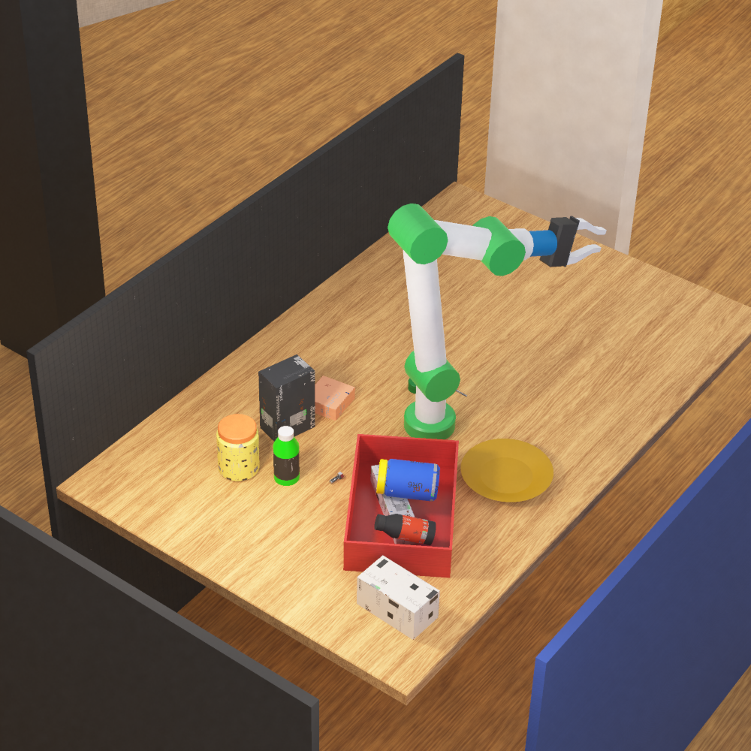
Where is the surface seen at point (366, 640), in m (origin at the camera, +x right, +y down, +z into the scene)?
(-0.016, 0.477, 3.205)

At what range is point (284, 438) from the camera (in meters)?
3.442

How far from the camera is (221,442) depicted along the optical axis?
11.356 feet

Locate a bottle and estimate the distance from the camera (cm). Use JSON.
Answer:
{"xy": [286, 457], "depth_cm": 346.0}

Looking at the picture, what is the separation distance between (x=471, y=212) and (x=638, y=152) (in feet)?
1.573

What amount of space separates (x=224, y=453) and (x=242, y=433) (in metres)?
0.058

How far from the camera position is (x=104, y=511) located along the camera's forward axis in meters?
3.444

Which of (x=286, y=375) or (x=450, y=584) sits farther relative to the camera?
(x=286, y=375)

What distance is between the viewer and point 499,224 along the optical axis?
338.0 centimetres

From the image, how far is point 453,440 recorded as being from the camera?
3509mm

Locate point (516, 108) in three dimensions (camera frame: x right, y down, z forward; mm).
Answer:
(354, -671, 4481)

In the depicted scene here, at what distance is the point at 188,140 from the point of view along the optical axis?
5.603 m

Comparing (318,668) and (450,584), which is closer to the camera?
(450,584)

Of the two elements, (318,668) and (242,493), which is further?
(318,668)

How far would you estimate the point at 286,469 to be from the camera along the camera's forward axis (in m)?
3.480

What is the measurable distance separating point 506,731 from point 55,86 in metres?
1.814

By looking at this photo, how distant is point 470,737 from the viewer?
12.553 ft

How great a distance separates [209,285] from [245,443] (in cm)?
37.8
